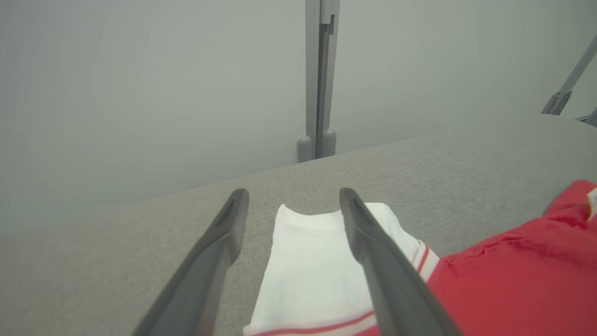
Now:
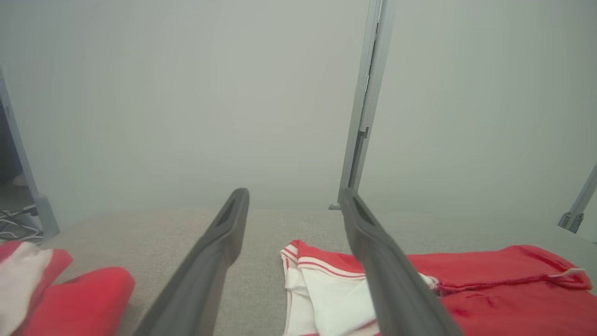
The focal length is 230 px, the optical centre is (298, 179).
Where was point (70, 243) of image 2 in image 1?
out of view
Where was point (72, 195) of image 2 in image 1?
out of view
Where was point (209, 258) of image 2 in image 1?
on the gripper
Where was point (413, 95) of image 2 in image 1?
out of view
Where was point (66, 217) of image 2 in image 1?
out of view
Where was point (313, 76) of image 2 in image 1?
out of view
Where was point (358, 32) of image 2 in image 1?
out of view
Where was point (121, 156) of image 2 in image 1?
out of view
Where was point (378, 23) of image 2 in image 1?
out of view
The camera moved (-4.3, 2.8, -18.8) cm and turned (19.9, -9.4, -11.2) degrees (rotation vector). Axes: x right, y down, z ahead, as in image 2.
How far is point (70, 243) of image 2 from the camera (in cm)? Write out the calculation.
In image 1: out of view, so can't triangulate
Depth by eye ≈ 32.0 cm
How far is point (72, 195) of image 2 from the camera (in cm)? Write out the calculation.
In image 1: out of view, so can't triangulate
Depth by eye ≈ 66.3 cm
